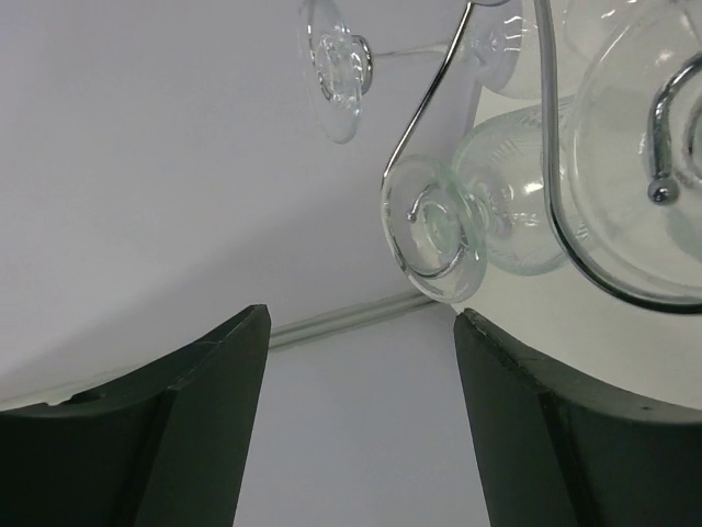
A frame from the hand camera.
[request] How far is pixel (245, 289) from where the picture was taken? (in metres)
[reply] Around 0.684 m.
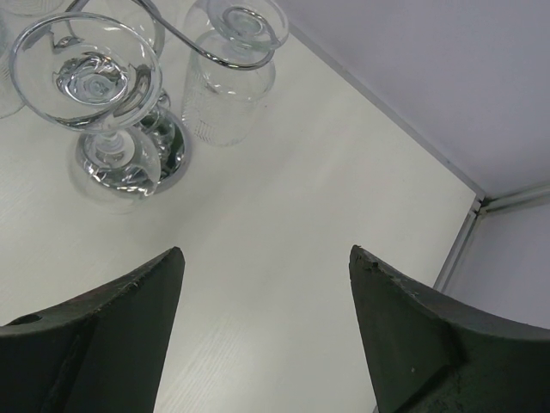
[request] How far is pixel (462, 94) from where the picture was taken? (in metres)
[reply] Around 0.568 m.
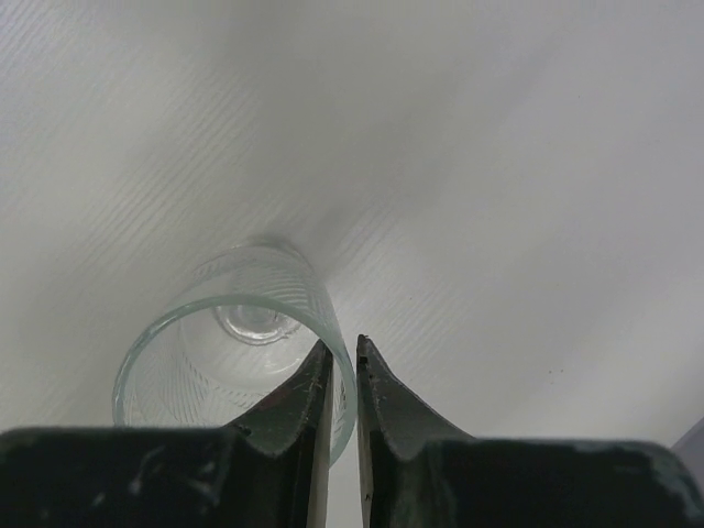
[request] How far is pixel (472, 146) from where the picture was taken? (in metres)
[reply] Around 0.211 m.
